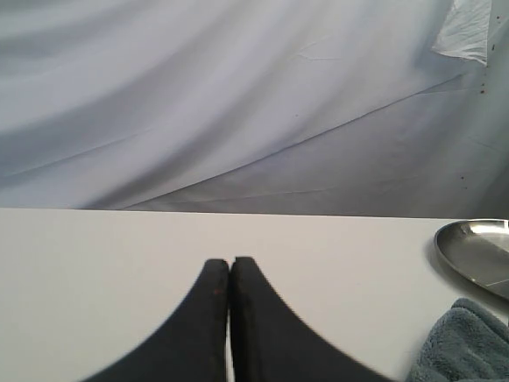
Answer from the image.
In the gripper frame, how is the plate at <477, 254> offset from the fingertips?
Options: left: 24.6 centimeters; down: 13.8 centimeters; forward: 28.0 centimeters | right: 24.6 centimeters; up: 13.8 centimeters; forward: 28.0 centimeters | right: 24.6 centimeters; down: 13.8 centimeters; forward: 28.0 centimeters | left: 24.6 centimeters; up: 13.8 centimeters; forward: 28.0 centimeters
right: 24.6 centimeters; down: 13.8 centimeters; forward: 28.0 centimeters
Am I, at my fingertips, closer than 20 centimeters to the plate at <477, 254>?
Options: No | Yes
No
